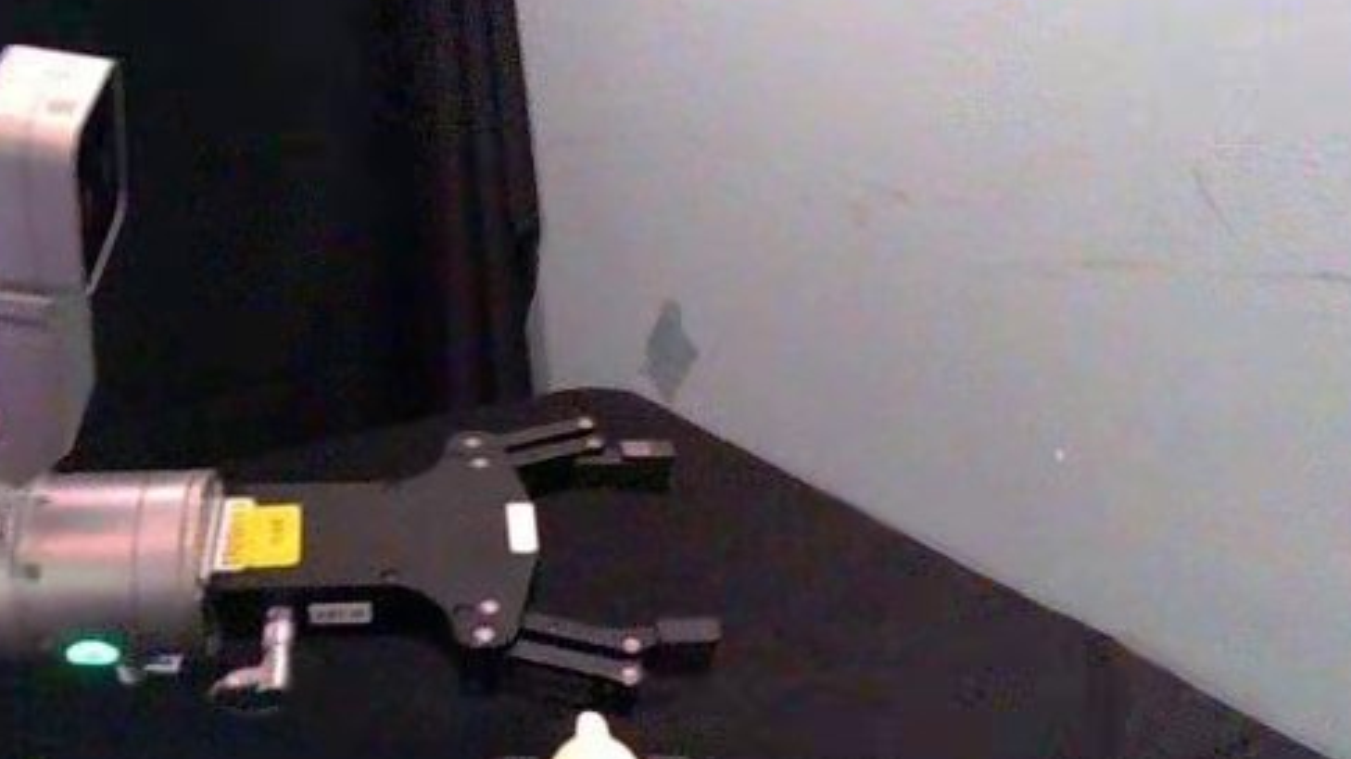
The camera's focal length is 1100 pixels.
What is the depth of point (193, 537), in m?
0.311
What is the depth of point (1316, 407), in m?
0.394
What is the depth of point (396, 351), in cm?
100.9
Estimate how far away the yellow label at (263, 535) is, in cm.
32.6
